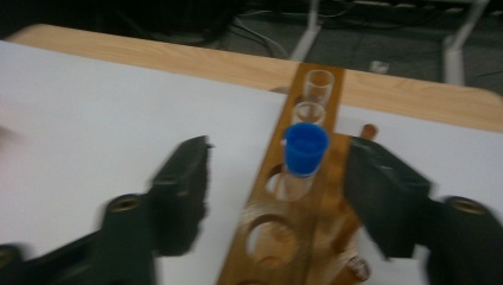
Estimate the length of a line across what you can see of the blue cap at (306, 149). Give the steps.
True size ≈ 1.9 cm
Edges: (306, 122), (306, 175)
Size in pixels = 175 - 122 = 53 px
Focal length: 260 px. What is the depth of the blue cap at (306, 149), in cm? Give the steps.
Depth = focal length · true size / size in pixels = 260 · 1.9 / 53 = 9.3 cm
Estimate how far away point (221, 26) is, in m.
1.633
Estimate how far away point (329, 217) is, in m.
0.190
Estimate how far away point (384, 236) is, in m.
0.074
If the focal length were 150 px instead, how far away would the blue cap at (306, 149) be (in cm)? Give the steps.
Depth = focal length · true size / size in pixels = 150 · 1.9 / 53 = 5.4 cm
